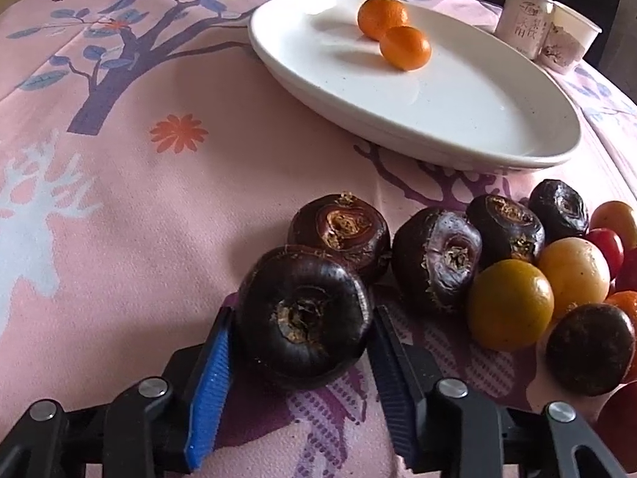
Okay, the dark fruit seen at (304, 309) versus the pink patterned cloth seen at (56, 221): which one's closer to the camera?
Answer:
dark fruit
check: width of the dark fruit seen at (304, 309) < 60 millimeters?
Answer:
yes
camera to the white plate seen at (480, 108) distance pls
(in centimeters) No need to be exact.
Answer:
25
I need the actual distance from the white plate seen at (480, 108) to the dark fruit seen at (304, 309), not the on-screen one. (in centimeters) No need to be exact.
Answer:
23
